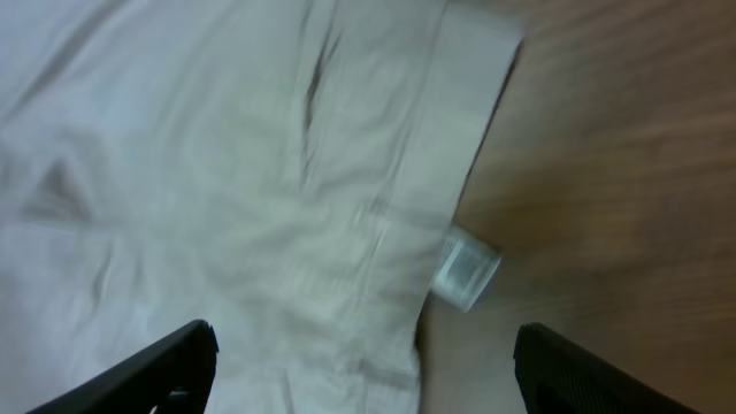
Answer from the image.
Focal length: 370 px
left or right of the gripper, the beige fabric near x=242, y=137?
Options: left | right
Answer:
left
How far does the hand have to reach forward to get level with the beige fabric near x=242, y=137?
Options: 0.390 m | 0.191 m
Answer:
0.191 m
